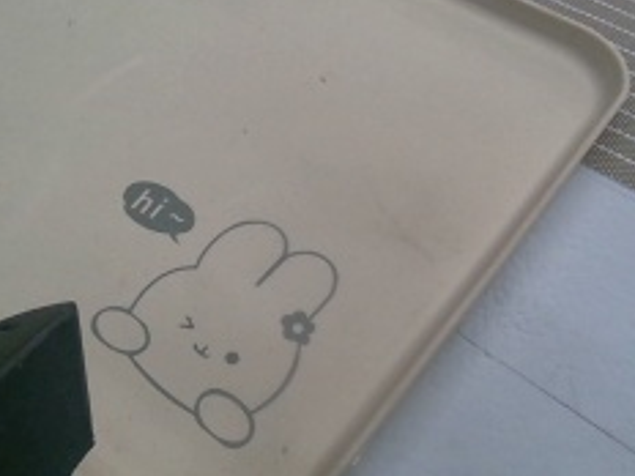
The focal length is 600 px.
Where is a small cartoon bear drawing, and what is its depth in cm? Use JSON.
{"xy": [214, 329], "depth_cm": 19.9}
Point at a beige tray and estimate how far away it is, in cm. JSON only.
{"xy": [242, 151], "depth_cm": 23.8}
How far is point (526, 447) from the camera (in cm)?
18.2
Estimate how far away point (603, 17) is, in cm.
28.4
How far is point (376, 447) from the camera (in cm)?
18.1
